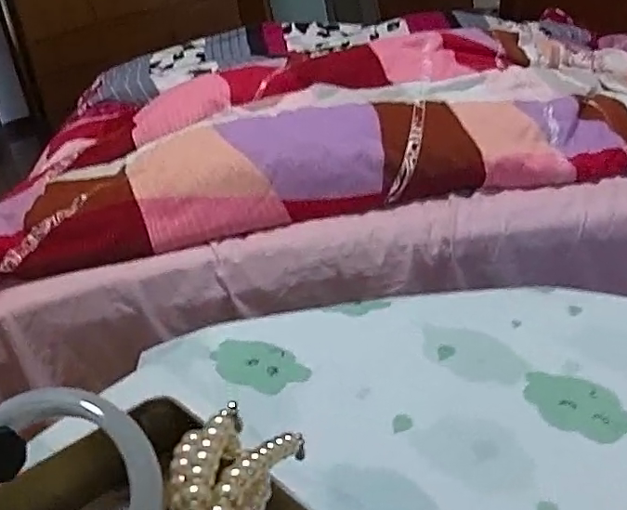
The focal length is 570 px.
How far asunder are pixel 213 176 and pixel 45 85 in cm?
262.5

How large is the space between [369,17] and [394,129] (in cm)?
258.4

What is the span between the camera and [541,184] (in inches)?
37.89

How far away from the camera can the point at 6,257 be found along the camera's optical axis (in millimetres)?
797

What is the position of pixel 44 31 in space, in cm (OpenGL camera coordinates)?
(-140.6, 134.6, -279.7)

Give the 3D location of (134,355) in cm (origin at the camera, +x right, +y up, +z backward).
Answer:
(-26.7, -14.7, -81.0)

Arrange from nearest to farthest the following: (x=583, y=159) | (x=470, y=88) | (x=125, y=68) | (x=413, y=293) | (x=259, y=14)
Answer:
(x=413, y=293)
(x=583, y=159)
(x=470, y=88)
(x=125, y=68)
(x=259, y=14)

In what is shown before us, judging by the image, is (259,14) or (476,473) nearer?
(476,473)

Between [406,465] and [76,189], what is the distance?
31.15 inches

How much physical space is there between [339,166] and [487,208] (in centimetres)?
25.0

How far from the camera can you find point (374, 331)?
36.1cm

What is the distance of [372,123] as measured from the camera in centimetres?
93.3

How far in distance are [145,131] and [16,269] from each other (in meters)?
0.398

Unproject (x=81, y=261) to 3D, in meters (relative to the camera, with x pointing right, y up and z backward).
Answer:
(-0.345, -0.002, -0.807)

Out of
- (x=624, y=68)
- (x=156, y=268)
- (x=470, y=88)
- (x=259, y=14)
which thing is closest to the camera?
(x=156, y=268)

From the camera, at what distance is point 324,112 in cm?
95.1

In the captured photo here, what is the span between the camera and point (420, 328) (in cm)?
35.8

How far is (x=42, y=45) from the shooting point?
9.292 feet

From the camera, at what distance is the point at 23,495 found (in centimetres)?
21.2

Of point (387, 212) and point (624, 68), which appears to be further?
point (624, 68)

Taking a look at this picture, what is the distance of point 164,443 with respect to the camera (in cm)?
26.5

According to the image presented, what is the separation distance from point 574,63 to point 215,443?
1.559 metres

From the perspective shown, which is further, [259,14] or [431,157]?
[259,14]
